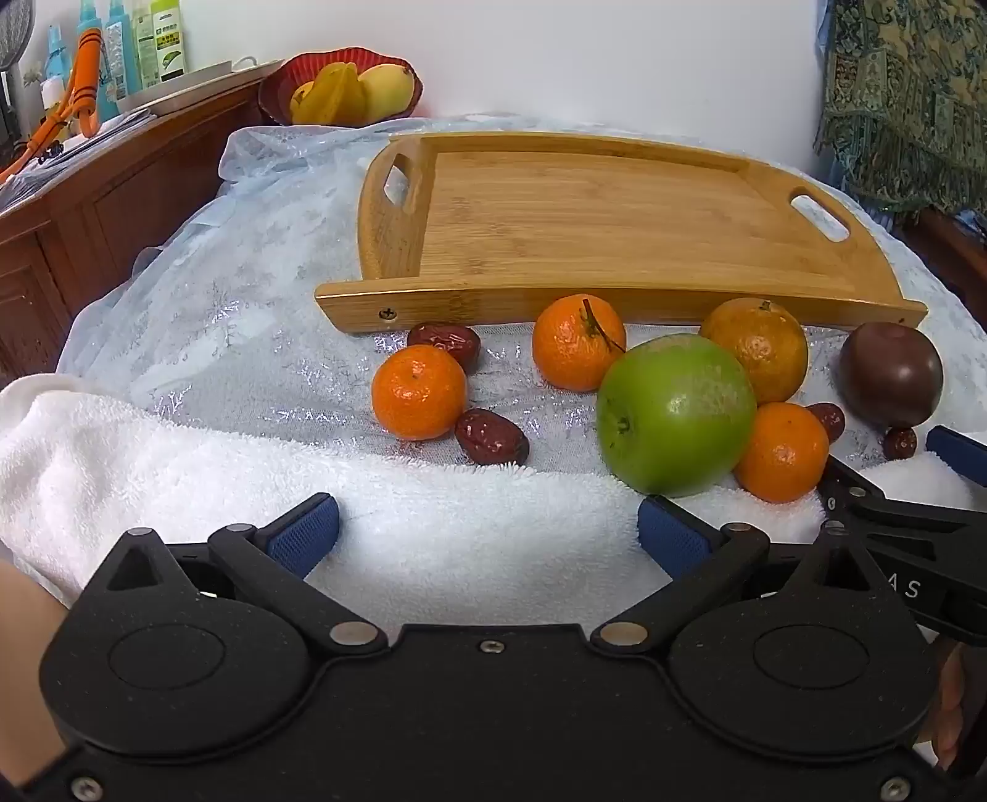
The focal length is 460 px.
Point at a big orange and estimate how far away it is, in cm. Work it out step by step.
Pixel: (419, 385)
Edges: (416, 345), (422, 439)
Span in pixels = √((422 − 416)² + (439 − 345)²) = 94 px
True span ≈ 3.5 cm
Depth = focal length × true span / span in pixels = 460 × 3.5 / 94 = 17.1 cm
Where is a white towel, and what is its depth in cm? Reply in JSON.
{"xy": [437, 544], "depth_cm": 13.7}
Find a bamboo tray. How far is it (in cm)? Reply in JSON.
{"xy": [505, 224], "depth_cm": 27.5}
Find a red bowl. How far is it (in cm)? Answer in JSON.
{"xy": [276, 90], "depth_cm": 47.2}
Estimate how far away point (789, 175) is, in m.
0.332
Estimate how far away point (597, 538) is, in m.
0.140
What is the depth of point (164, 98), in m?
0.334
